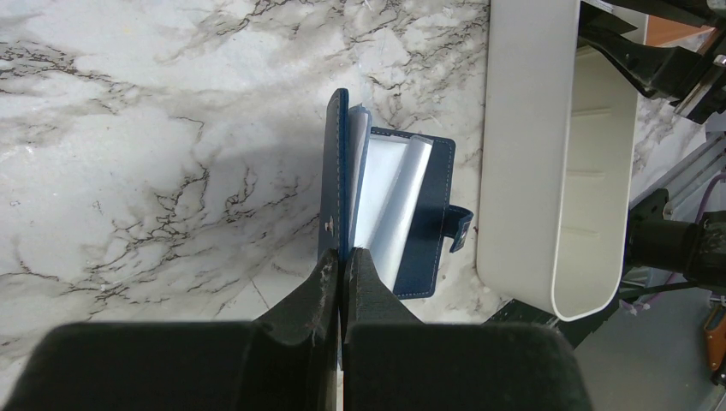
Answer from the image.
Prompt: How far away does the card holder @ <424, 223> sit from the point where this was shot, in m?
Response: 0.224 m

Prompt: Given the spot at pixel <296, 162> and the spot at pixel <92, 241>, return the one farther from the camera.
Response: the spot at pixel <296, 162>

Prompt: For the log: distance between the spot at pixel <241, 176> and the card holder @ <424, 223>, in m?
Response: 0.114 m

Prompt: Estimate the real-world distance between the spot at pixel <647, 65> and the spot at pixel <115, 189>. (Unit: m)
Response: 0.308 m

Prompt: Estimate the distance that separates the spot at pixel <92, 241> and the spot at pixel <226, 134>. (Unit: m)
Response: 0.089 m

Prompt: Need to know if the spot at pixel <241, 176> is further from the camera than the spot at pixel <115, 189>. Reply YES or NO.
Response: YES

Prompt: Let me know whether the spot at pixel <692, 61> is farther from the camera than 0.49 m. Reply YES or NO.
Response: NO

